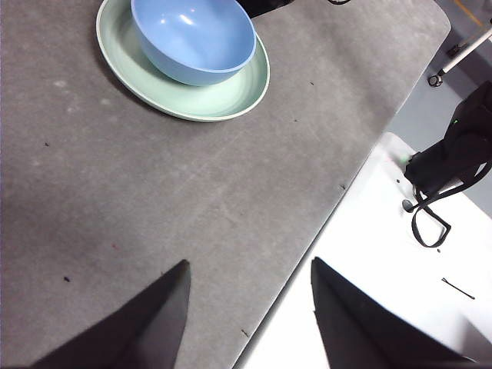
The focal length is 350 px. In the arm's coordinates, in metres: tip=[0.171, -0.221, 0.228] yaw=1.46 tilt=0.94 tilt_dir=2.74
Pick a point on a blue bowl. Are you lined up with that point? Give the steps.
Blue bowl: pixel (198, 41)
Spot straight below the gripper: (163, 338)
Offset right in the image: about -0.001 m
Offset up in the image: about 0.338 m
Image right, in the arm's axes = (cos(yaw), sin(yaw)) = (cos(1.46), sin(1.46)) = (0.111, 0.994)
Image up, in the arm's axes = (-sin(yaw), cos(yaw)) = (-0.994, 0.111)
Move = offset right * image right + offset up * image up = -0.001 * (0.111, 0.994) + 0.338 * (-0.994, 0.111) = (-0.336, 0.037) m
Goal = tip + move = (0.171, -0.221) + (-0.336, 0.037) = (-0.165, -0.184) m
Distance to move = sqrt((-0.336)^2 + 0.037^2) = 0.338 m
Lined up (within 0.02 m)? 0.338 >= 0.02, so no
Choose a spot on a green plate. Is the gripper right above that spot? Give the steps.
Green plate: pixel (224, 100)
Spot straight below the gripper: (163, 338)
Offset right in the image: about 0.038 m
Offset up in the image: about 0.265 m
Image right, in the arm's axes = (cos(yaw), sin(yaw)) = (cos(1.46), sin(1.46)) = (0.111, 0.994)
Image up, in the arm's axes = (-sin(yaw), cos(yaw)) = (-0.994, 0.111)
Move = offset right * image right + offset up * image up = 0.038 * (0.111, 0.994) + 0.265 * (-0.994, 0.111) = (-0.259, 0.067) m
Goal = tip + move = (0.171, -0.221) + (-0.259, 0.067) = (-0.088, -0.154) m
Distance to move = sqrt((-0.259)^2 + 0.067^2) = 0.268 m
Lined up (within 0.02 m)? 0.268 >= 0.02, so no
